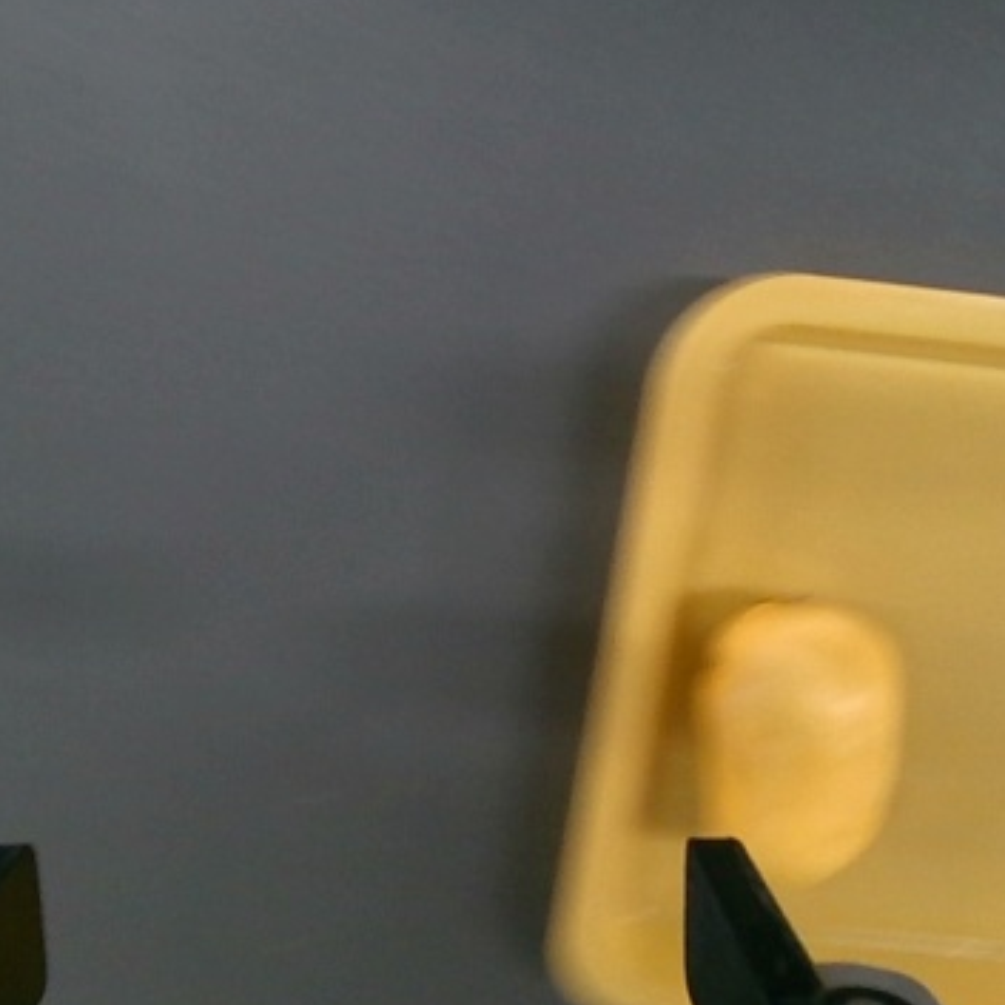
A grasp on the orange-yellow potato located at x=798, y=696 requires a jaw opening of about 6 centimetres.
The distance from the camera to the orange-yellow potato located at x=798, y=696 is 32 centimetres.
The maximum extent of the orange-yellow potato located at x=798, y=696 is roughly 9 centimetres.
